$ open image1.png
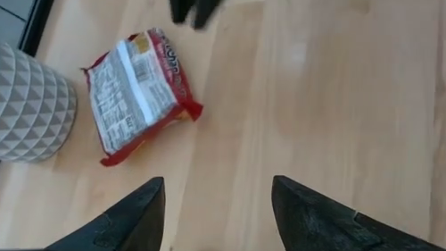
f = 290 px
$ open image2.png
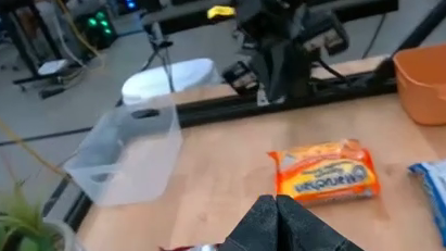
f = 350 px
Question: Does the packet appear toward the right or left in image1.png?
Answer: left

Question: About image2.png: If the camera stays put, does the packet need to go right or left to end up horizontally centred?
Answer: left

